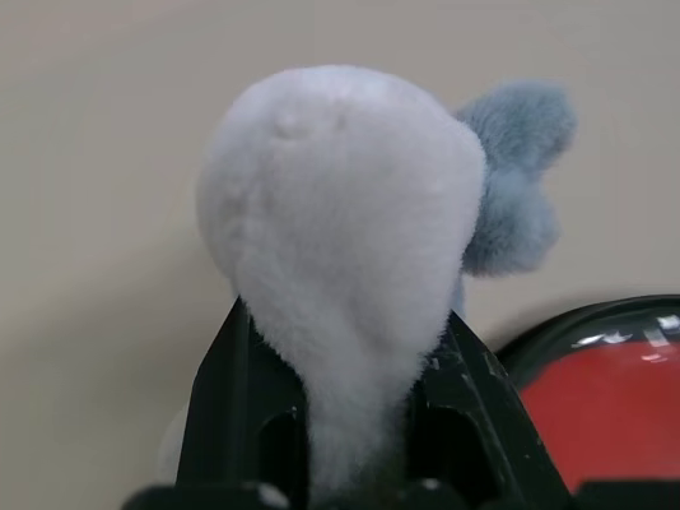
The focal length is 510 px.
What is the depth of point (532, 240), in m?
0.080
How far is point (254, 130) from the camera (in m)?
0.066
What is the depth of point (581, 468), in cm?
14.7
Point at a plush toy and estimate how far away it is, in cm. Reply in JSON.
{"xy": [348, 196], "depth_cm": 6.2}
